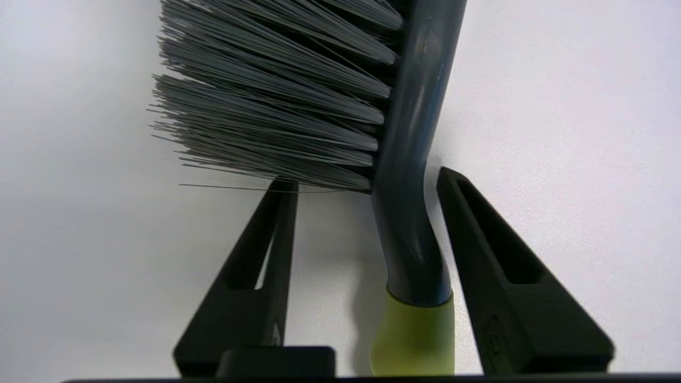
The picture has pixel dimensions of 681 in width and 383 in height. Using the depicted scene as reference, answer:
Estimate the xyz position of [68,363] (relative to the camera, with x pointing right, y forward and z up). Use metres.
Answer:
(-0.113, 0.139, -0.068)

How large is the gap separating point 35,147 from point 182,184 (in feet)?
0.18

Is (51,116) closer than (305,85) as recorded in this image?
No

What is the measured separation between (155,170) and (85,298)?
6.0cm

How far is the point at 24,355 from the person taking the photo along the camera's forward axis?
13.8 cm

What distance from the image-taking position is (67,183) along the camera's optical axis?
0.13m

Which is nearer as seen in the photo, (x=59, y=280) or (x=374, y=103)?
(x=374, y=103)

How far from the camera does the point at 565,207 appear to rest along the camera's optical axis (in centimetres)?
13.2

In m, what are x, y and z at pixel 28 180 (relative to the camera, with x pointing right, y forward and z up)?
(-0.120, 0.129, 0.006)

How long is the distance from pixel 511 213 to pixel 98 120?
0.526 feet

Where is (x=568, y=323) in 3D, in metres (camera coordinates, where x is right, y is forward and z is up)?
(0.047, 0.072, -0.027)

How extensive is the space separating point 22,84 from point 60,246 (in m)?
0.06

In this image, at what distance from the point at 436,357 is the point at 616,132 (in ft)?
0.35

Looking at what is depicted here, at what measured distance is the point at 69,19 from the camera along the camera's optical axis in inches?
4.84

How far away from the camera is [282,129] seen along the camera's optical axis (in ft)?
0.33

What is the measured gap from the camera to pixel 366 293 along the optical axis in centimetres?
13.6

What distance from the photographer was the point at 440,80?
0.10 metres

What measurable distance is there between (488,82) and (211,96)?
0.10 meters

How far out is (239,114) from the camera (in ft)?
0.32

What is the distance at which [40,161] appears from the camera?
0.421 feet

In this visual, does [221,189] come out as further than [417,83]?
Yes
